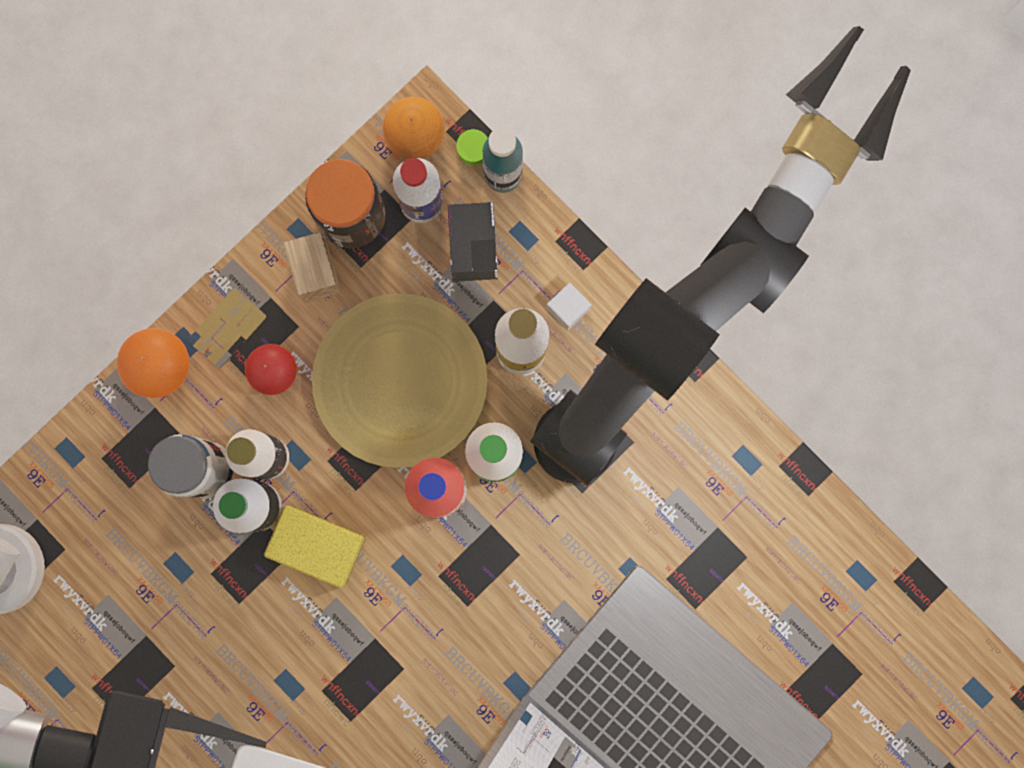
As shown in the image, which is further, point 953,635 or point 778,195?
point 953,635

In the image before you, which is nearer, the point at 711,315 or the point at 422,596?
the point at 711,315

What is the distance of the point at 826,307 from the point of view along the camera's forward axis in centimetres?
245.4

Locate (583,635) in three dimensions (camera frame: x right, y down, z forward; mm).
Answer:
(84, 297, 1587)

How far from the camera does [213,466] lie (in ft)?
4.930

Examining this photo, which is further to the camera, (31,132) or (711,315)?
(31,132)

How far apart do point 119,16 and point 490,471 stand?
147.5 centimetres

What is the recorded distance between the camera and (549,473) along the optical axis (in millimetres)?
1586

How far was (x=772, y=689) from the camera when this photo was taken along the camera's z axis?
158.1cm

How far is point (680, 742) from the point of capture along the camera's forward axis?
1575mm

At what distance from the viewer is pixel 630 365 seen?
1163 mm

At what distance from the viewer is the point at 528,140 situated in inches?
97.80

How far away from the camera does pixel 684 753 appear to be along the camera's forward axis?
1.572 m

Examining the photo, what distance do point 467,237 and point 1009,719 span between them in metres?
0.858

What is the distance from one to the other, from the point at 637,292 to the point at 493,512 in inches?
21.05

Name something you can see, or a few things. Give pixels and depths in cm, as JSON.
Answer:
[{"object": "bottle", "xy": [418, 190], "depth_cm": 152.7}, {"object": "box", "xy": [472, 241], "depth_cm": 158.4}]

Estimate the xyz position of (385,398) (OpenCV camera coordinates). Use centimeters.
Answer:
(-15.3, 1.8, 162.2)

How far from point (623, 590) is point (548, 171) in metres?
1.094
